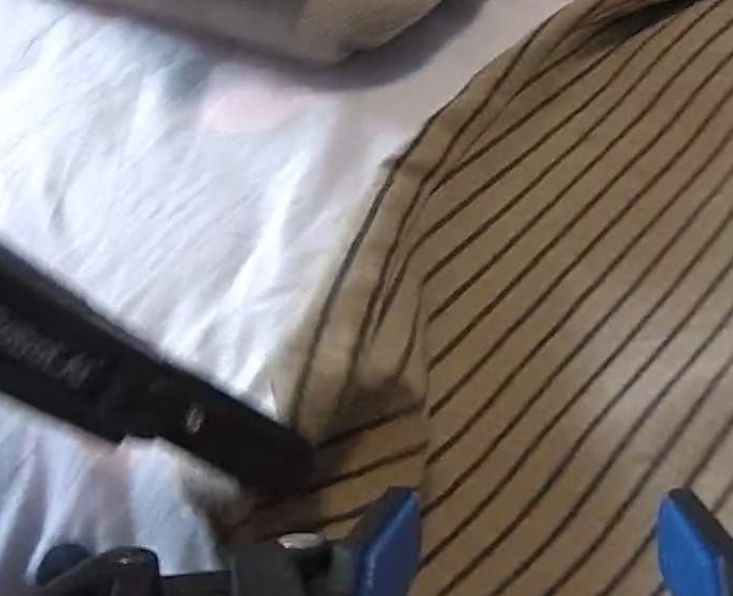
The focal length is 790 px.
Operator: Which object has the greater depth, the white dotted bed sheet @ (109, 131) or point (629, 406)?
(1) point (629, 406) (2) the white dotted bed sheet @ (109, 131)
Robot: 2
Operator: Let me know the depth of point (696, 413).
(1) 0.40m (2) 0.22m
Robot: 2
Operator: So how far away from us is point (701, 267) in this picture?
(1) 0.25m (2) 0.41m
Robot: 1
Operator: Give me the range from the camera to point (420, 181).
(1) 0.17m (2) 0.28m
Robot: 2
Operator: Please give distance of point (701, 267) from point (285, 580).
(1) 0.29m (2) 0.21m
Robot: 2
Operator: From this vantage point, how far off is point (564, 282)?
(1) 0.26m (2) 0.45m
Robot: 1
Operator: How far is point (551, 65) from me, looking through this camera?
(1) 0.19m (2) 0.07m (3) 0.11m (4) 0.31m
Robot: 4
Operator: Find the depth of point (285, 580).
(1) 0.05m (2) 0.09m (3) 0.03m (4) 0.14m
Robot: 2
